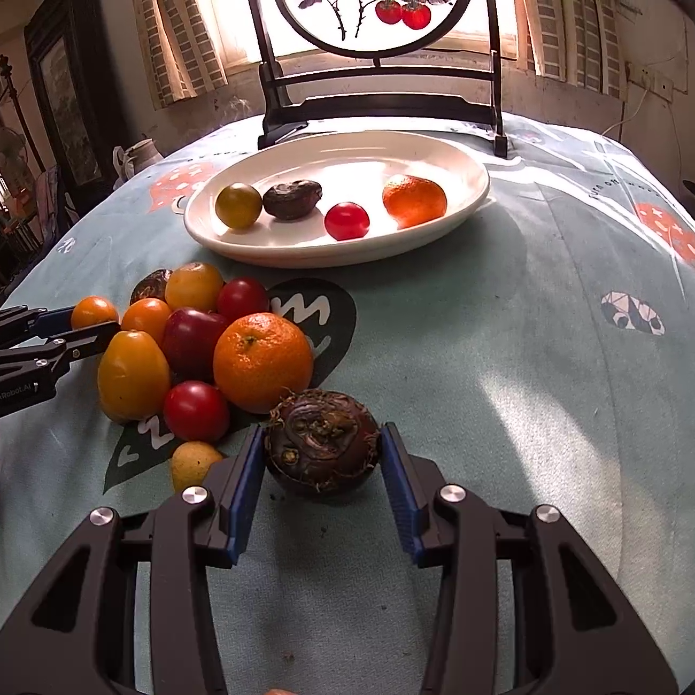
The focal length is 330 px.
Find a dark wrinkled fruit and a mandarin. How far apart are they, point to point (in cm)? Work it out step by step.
Dark wrinkled fruit: at (322, 435), depth ≈ 10.6 cm
Mandarin: at (262, 355), depth ≈ 13.0 cm
Difference across the image ≈ 3.5 cm
Depth difference = 13.0 - 10.6 = 2.4 cm
Total distance = sqrt(difference across the image^2 + depth difference^2) = sqrt(3.5^2 + 2.4^2) = 4.2 cm
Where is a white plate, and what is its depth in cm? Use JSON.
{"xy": [351, 165], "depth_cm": 30.7}
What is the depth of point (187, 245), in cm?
26.6
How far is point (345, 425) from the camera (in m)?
0.108
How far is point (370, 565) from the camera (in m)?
0.101
